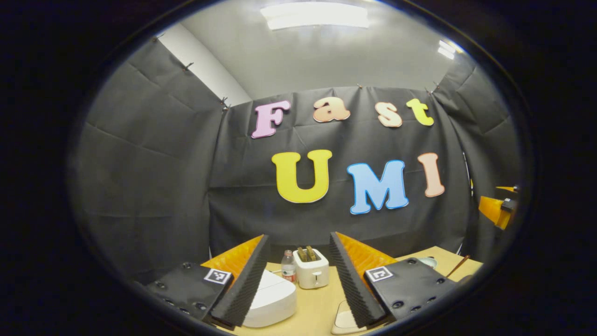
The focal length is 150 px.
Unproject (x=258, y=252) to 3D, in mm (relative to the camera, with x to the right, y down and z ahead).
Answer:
(-37, 84, 111)

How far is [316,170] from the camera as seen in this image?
822 mm

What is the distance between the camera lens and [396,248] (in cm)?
57.4

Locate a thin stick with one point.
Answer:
(458,265)

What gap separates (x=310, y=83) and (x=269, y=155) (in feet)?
6.514

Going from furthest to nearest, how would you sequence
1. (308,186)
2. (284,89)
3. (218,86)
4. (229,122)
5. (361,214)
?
(284,89) → (218,86) → (229,122) → (308,186) → (361,214)

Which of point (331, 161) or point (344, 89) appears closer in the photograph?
point (331, 161)

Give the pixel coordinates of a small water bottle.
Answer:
(288, 266)

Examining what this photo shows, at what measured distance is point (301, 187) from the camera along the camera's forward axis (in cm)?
82.1

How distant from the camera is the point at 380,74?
1497 millimetres

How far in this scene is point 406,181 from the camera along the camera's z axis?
2.221ft

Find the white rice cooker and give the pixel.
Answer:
(273,298)

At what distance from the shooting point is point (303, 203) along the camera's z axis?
0.788 meters

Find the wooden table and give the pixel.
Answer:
(322, 305)

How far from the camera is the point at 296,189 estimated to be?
32.15 inches

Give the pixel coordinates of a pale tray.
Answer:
(345,320)

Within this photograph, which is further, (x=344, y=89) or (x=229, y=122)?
(x=229, y=122)

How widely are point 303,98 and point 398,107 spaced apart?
71.8 centimetres

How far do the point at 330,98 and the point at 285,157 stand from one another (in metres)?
0.597

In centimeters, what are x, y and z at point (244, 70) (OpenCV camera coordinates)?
(-101.7, -206.1, 201.5)

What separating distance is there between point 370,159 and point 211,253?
130.7 cm

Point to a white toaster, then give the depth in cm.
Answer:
(313, 269), 46.3 cm

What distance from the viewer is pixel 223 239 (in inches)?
32.23
